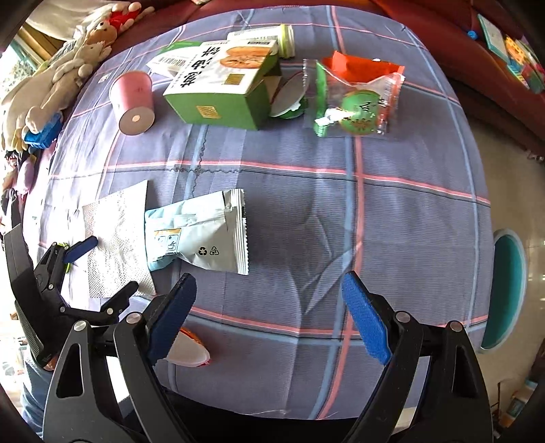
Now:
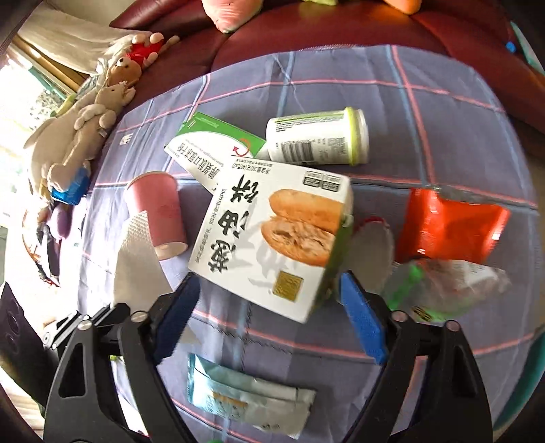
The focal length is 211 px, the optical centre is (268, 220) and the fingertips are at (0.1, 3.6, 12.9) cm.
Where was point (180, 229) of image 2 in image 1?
[151, 104]
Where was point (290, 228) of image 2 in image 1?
[238, 58]
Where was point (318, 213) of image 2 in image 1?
[255, 51]
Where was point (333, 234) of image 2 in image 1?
[264, 57]
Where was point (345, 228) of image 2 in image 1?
[272, 55]
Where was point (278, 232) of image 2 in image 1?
[230, 60]
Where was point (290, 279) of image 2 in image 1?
[236, 76]
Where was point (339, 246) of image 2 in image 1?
[268, 63]
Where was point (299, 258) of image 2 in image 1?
[243, 67]
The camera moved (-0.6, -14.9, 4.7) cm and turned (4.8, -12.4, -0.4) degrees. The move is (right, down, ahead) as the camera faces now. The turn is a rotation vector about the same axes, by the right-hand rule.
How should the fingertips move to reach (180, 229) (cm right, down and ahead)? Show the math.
Match in image 1: (151, 104)
Lens distortion: too large to triangulate
Depth by eye ≈ 21.7 cm
Right of the camera ≈ -9.8 cm
Down from the camera ≈ 1.0 cm
From the fingertips = (right, down, depth) − fingertips = (-9.8, 1.0, 21.7) − (0.1, 3.6, 12.9) = (-9.9, -2.6, 8.8) cm
Would closing now pinch that exact spot? no
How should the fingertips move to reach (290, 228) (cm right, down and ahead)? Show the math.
Match in image 1: (238, 58)
Lens distortion: too large to triangulate
Depth by eye ≈ 12.6 cm
Right of the camera = (x − centre x) × depth ÷ focal length = (290 − 268) × 12.6 ÷ 211 = 1.3 cm
Down from the camera = (y − centre y) × depth ÷ focal length = (228 − 220) × 12.6 ÷ 211 = 0.5 cm
From the fingertips = (right, down, depth) − fingertips = (1.3, 0.5, 12.6) − (0.1, 3.6, 12.9) = (1.2, -3.1, -0.3) cm
Would closing now pinch that exact spot? no
